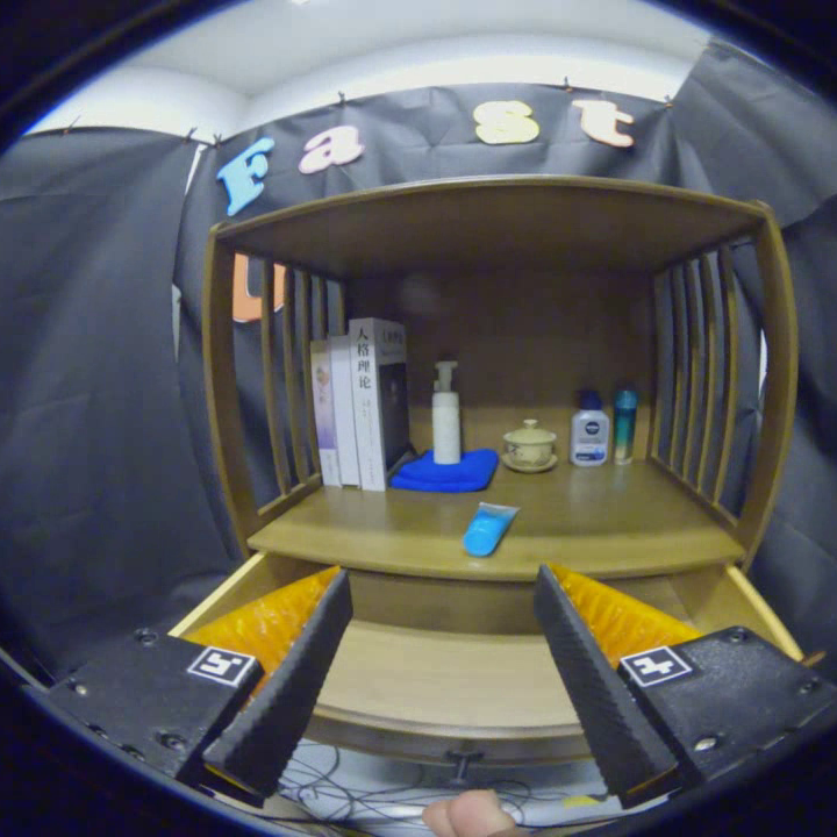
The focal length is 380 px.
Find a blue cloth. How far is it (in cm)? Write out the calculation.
Pixel: (458, 478)
Edges: (398, 471), (494, 471)
Span in pixels = 494 − 398 = 96 px
True span ≈ 14.0 cm
Depth = focal length × true span ÷ span in pixels = 380 × 14.0 ÷ 96 = 55.4 cm
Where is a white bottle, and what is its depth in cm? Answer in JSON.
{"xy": [587, 426], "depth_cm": 57.4}
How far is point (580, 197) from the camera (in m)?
0.268
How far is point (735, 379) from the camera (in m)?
0.323
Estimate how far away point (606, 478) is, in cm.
52.6
